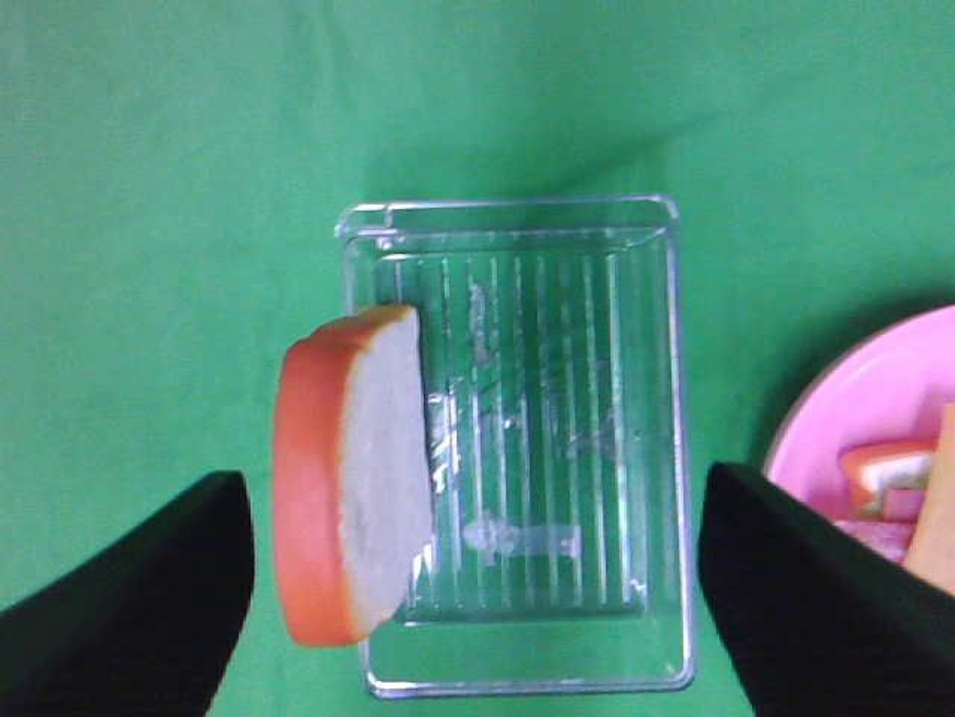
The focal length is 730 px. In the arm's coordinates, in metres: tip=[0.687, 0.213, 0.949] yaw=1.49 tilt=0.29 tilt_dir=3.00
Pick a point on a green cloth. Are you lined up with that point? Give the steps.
Green cloth: at (190, 142)
Spot straight below the gripper: (457, 360)
Offset right in the picture ≈ -0.120 m
Offset up in the picture ≈ 0.096 m
Picture right, in the arm's axes = (cos(yaw), sin(yaw)) = (cos(1.49), sin(1.49)) = (0.081, 0.997)
Picture up, in the arm's axes = (-sin(yaw), cos(yaw)) = (-0.997, 0.081)
Move = offset right · picture right + offset up · picture up = -0.120 · (0.081, 0.997) + 0.096 · (-0.997, 0.081) = (-0.105, -0.112) m
Target = tip + move = (0.687, 0.213) + (-0.105, -0.112) = (0.582, 0.101) m
Distance to move = √((-0.105)² + (-0.112)²) = 0.154 m
Lined up (within 0.02 m)? 0.154 ≥ 0.02, so no
